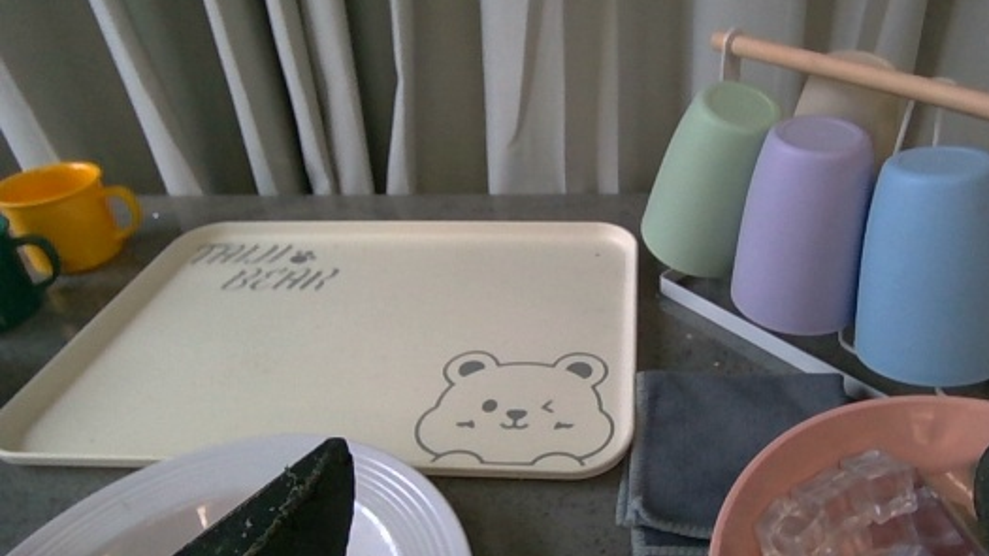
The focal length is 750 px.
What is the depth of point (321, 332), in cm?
51.9
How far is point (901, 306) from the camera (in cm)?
36.9
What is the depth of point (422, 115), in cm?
67.0
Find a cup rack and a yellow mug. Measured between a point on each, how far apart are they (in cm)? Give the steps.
Cup rack: at (925, 87), depth ≈ 42.0 cm
Yellow mug: at (66, 213), depth ≈ 57.5 cm
Gap across the image ≈ 59.9 cm
Depth gap = 57.5 - 42.0 = 15.5 cm
Straight-line distance = sqrt(gap across the image^2 + depth gap^2) = sqrt(59.9^2 + 15.5^2) = 61.9 cm
